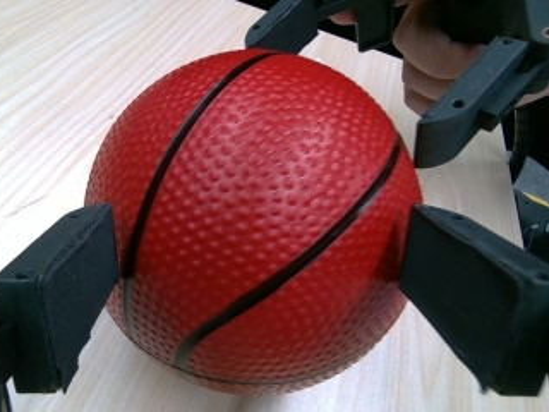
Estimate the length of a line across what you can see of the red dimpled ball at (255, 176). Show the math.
Actual size ≈ 9.6 cm
Edges: (224, 391), (274, 54)
Apparent size = √((274 - 224)² + (391 - 54)²) = 341 px
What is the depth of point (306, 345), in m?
0.090
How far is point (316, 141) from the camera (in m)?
0.088
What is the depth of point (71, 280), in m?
0.071
